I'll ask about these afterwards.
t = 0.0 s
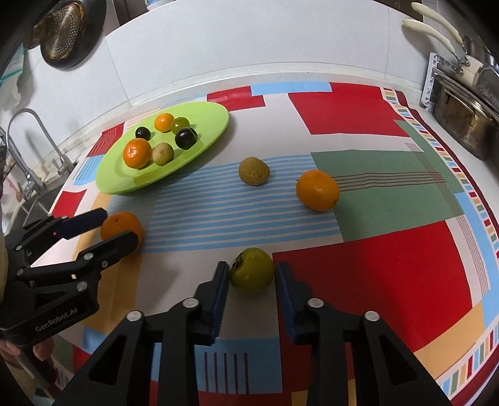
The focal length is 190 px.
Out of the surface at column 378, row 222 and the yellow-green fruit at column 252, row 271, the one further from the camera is the surface at column 378, row 222.
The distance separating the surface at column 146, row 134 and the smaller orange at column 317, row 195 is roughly 27.4 centimetres.
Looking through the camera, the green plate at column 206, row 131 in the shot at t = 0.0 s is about 22.8 centimetres away.
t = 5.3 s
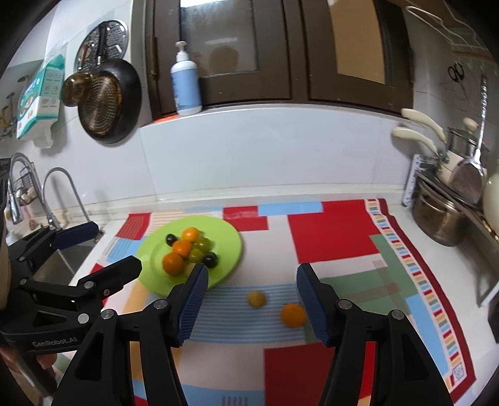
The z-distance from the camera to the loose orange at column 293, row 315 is 22.0 centimetres.
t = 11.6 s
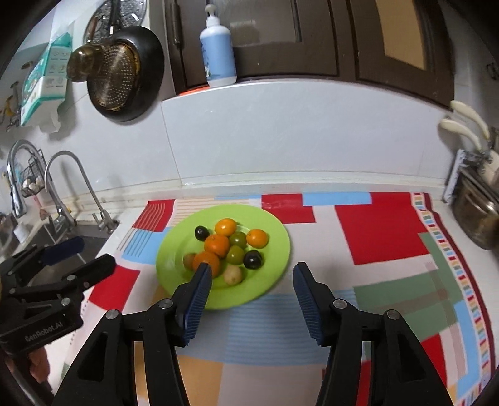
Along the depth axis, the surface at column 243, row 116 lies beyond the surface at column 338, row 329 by 26.4 centimetres.
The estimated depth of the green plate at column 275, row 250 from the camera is 28.6 centimetres.
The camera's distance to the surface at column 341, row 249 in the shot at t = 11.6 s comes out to 28.7 centimetres.
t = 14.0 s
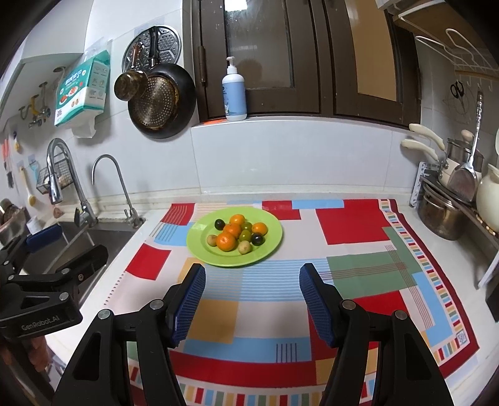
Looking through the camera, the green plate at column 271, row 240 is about 40.2 centimetres away.
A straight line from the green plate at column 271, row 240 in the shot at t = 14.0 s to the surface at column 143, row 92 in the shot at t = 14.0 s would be 50.6 centimetres long.
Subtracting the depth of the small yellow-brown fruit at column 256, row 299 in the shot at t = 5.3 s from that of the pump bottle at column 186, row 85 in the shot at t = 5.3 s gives 7.5 centimetres.
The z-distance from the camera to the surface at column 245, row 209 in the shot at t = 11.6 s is 36.6 centimetres.
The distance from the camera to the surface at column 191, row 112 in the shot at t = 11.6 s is 32.4 centimetres.
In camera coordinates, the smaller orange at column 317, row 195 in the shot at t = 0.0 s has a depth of 13.6 centimetres.
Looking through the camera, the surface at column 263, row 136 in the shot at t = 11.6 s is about 34.7 centimetres away.
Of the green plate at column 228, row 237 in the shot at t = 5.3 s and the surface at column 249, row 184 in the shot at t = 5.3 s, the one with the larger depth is the surface at column 249, row 184 in the shot at t = 5.3 s.
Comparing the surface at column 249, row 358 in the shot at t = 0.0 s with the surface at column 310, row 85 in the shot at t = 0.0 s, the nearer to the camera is the surface at column 249, row 358 in the shot at t = 0.0 s.
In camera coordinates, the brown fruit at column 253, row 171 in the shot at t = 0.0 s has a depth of 16.1 centimetres.
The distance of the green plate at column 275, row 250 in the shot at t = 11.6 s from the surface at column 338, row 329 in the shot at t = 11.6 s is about 22.6 centimetres.
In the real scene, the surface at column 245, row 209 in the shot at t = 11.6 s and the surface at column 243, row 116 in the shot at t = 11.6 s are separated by 18.0 centimetres, point to point.
